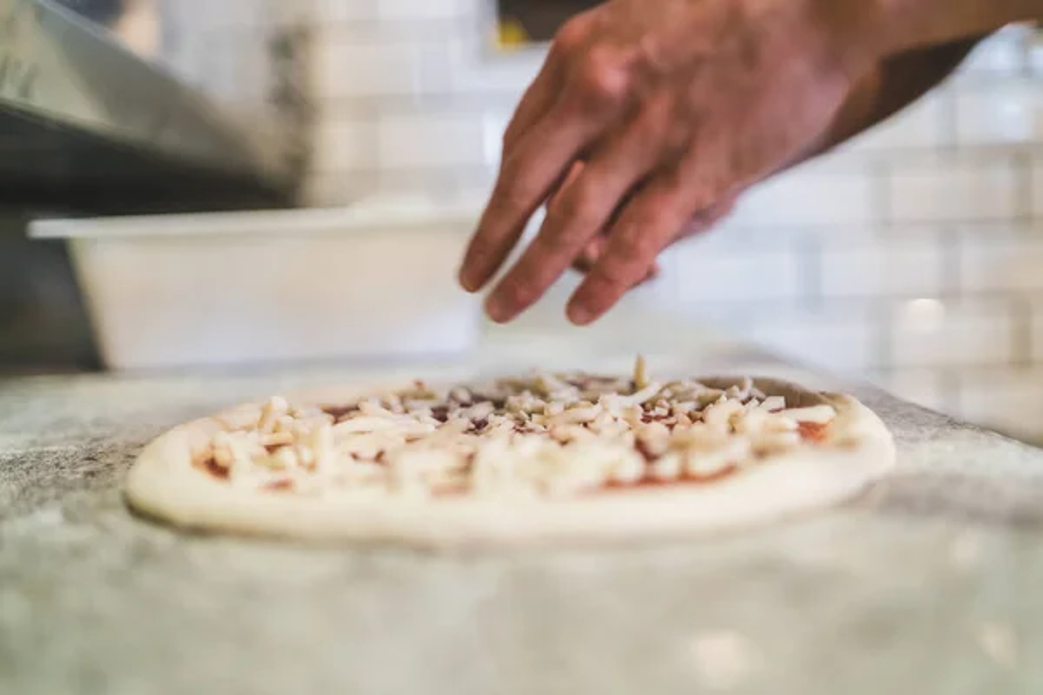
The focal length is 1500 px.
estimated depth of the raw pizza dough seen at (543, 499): 55 cm
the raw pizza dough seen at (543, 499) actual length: 29 cm
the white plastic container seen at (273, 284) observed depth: 95 cm
